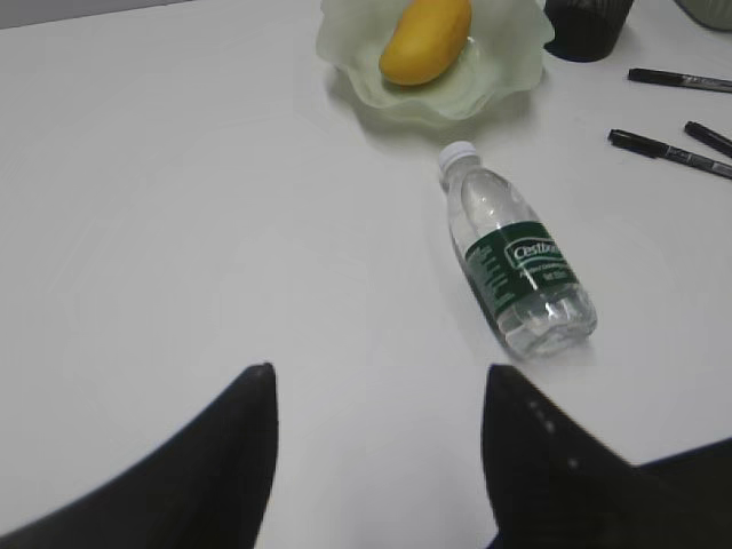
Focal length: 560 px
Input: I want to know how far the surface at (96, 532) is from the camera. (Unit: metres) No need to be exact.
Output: 0.06
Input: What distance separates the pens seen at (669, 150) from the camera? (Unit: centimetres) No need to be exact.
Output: 48
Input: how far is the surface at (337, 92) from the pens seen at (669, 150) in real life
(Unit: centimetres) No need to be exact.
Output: 29
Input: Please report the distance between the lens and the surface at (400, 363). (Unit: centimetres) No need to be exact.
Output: 38
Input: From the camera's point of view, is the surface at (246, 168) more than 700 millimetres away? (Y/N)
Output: N
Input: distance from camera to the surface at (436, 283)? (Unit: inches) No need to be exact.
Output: 16
